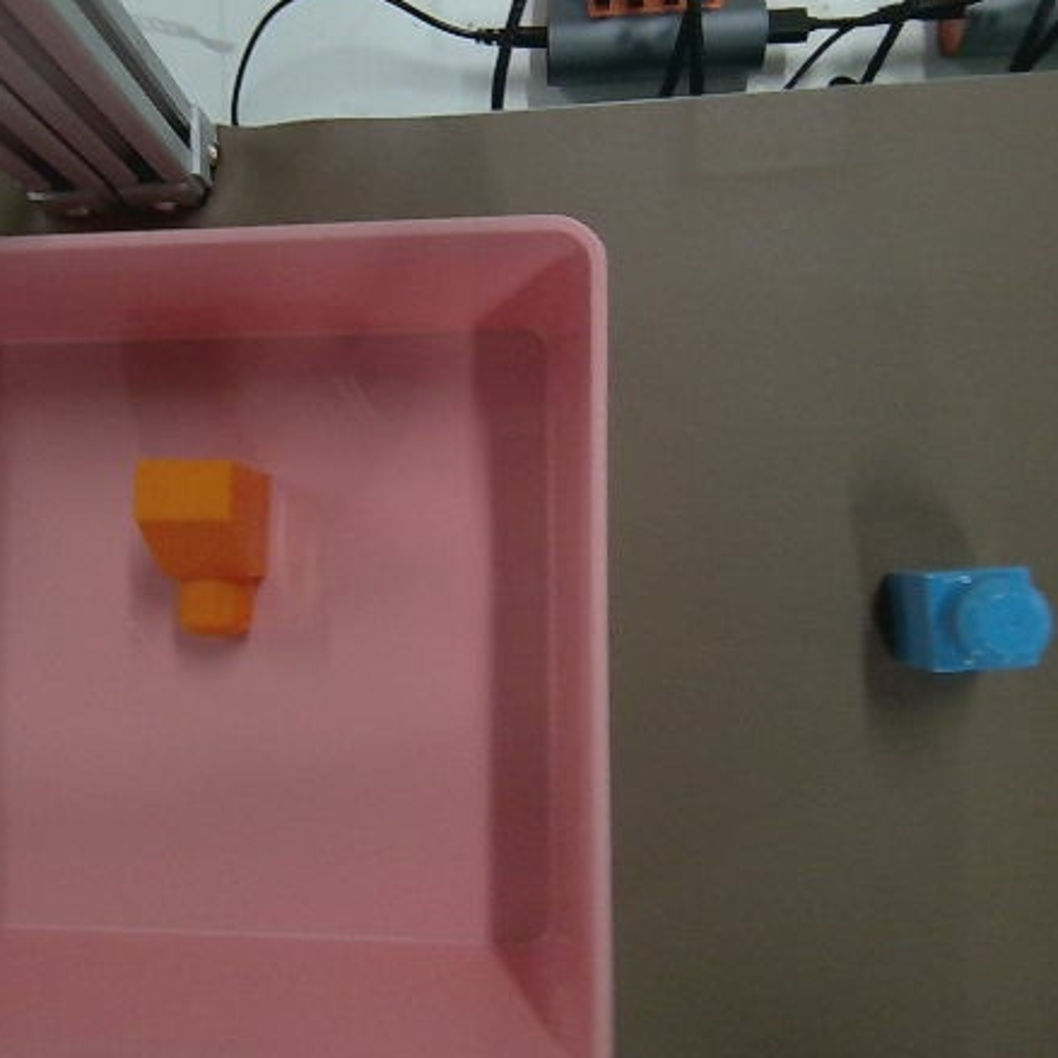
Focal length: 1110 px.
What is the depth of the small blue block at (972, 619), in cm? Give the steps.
True span ~ 5.0 cm
Endpoints: (892, 623), (1051, 616)
Span in pixels = sqrt((1051 - 892)**2 + (623 - 616)**2) = 159 px
Distance from the camera = focal length * true span / span in pixels = 1110 * 5.0 / 159 = 34.9 cm
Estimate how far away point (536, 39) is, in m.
0.493
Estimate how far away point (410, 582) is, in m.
0.401
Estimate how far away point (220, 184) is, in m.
0.419
